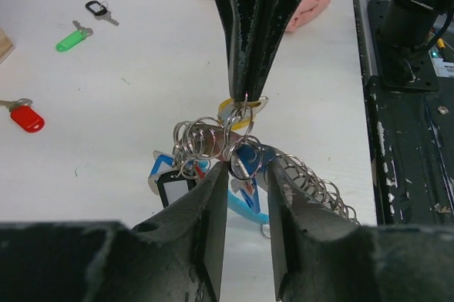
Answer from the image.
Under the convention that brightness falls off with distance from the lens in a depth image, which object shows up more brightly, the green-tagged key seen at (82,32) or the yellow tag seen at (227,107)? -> the yellow tag
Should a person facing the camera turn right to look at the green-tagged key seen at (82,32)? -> yes
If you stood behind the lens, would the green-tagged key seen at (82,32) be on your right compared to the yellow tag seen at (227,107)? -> no
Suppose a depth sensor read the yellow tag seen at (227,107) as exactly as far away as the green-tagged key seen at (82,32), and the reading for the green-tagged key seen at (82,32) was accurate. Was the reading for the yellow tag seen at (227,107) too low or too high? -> too high
